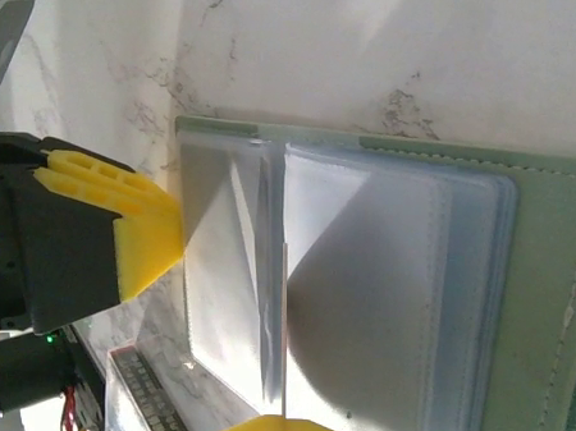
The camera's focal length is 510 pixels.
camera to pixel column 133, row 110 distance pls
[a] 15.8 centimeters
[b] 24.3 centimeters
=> b
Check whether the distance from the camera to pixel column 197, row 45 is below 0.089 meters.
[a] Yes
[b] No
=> b
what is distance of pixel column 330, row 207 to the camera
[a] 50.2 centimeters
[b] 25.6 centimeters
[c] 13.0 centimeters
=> c
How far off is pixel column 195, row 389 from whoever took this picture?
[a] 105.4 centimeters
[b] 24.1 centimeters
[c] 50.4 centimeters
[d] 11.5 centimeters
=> b
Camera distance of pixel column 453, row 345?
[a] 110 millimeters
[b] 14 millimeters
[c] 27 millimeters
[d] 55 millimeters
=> a
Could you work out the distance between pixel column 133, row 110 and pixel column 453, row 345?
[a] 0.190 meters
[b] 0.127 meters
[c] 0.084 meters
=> a
